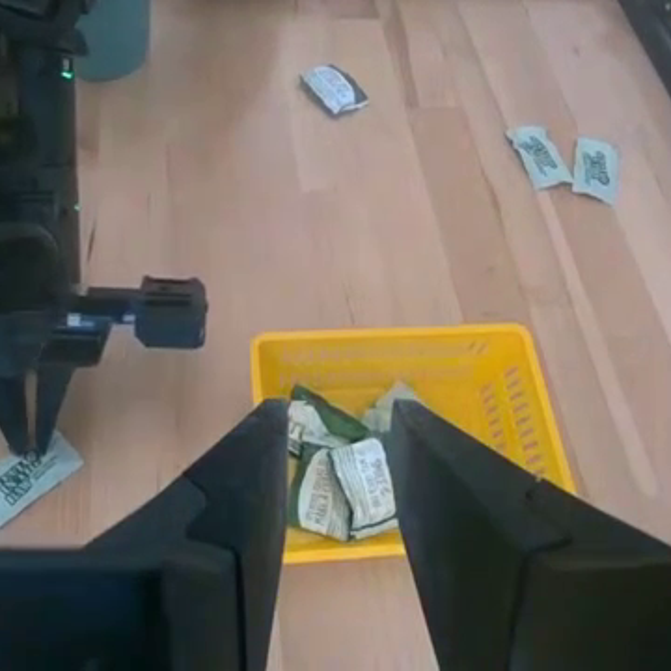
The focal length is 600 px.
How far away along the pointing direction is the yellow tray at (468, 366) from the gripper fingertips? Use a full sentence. The gripper's remaining advance to be level with the yellow tray at (468, 366) is 22.8 cm.
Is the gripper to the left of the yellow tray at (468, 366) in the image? yes
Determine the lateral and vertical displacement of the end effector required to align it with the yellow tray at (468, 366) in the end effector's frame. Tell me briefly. Move the gripper 10.0 cm right and 8.6 cm down.
